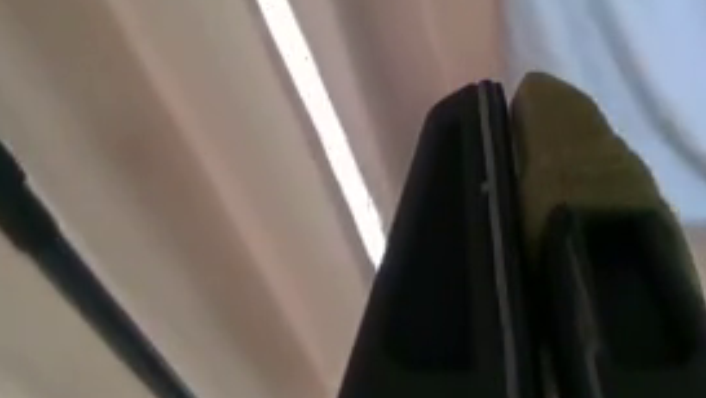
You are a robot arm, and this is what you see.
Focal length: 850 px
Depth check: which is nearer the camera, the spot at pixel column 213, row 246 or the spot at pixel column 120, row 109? spot at pixel column 120, row 109
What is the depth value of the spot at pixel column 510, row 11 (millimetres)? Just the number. 632
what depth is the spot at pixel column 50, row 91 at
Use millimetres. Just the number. 706
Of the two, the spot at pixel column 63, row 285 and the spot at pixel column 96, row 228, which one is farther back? spot at pixel column 96, row 228
